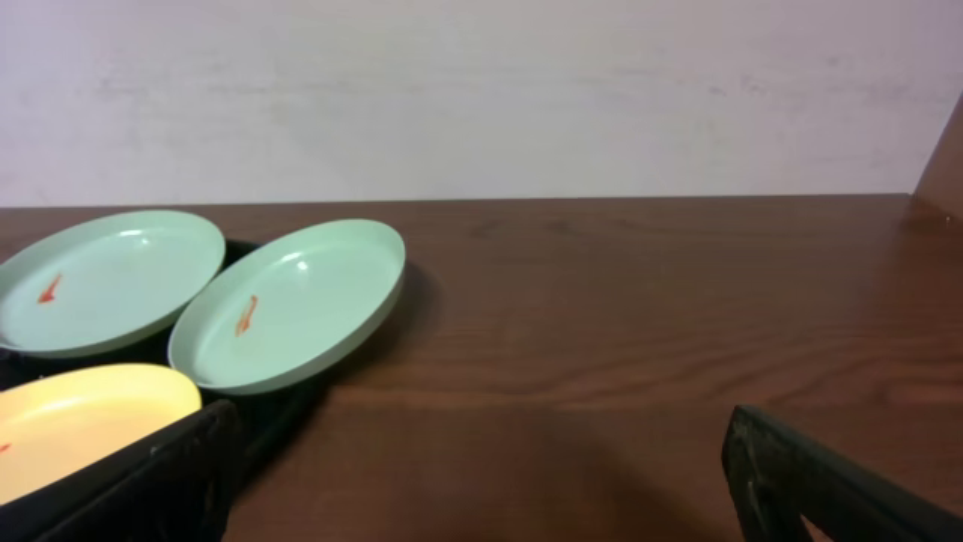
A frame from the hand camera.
Question: Would you say the yellow plate at pixel (75, 414) is less than 68 cm from the gripper's fingertips?
Answer: Yep

